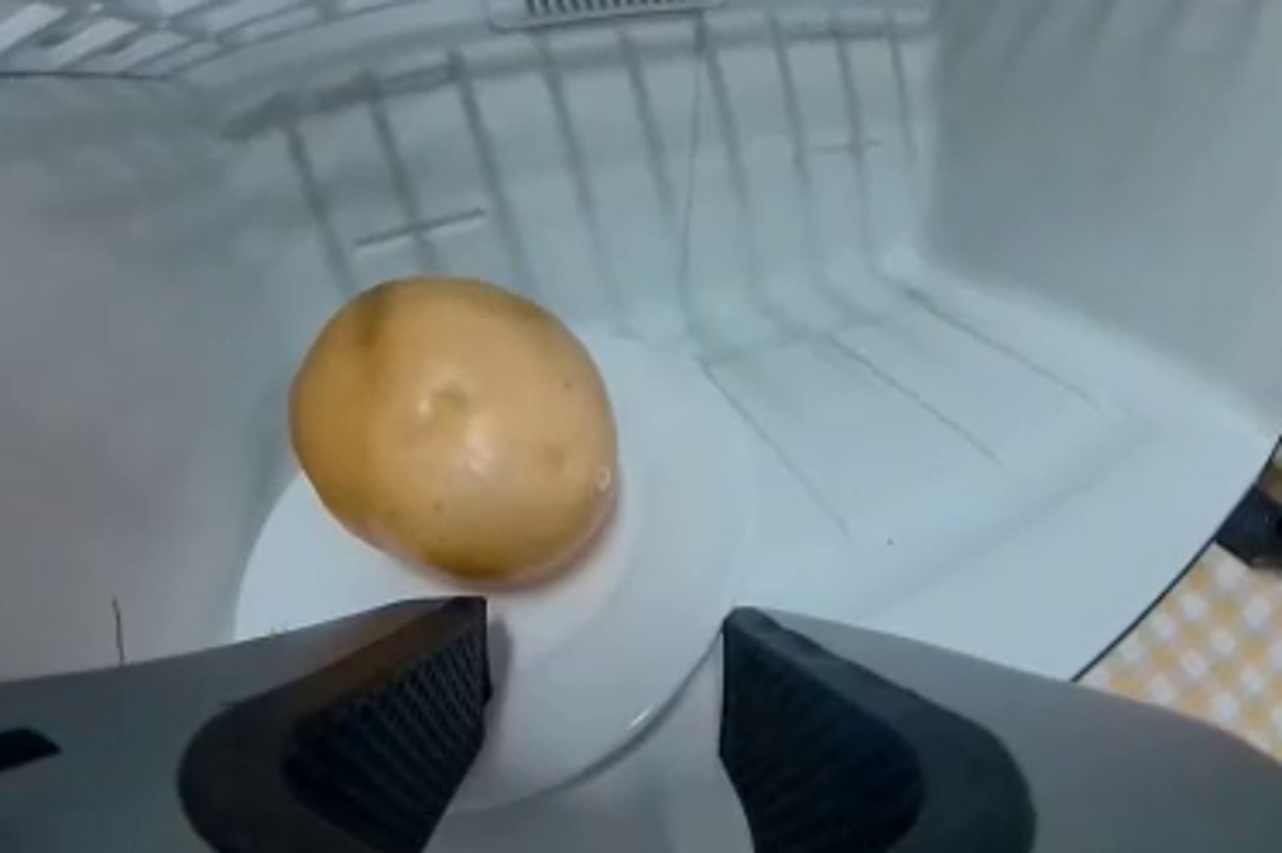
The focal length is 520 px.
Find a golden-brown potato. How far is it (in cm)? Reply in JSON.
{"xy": [457, 426], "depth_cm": 11.0}
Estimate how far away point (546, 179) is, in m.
0.22
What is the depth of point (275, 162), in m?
0.19
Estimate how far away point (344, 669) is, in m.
0.06
